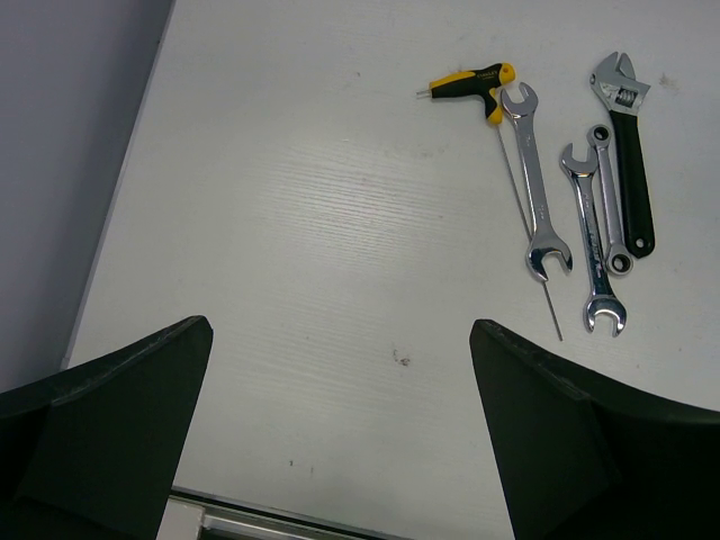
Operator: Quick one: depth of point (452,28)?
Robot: Around 415 millimeters.
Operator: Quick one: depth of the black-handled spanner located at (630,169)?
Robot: Around 381 millimeters.
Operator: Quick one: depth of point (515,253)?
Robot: Around 380 millimeters.
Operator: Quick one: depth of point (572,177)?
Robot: Around 388 millimeters.
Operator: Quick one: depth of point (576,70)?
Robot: Around 405 millimeters.
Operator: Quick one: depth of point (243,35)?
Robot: Around 420 millimeters.
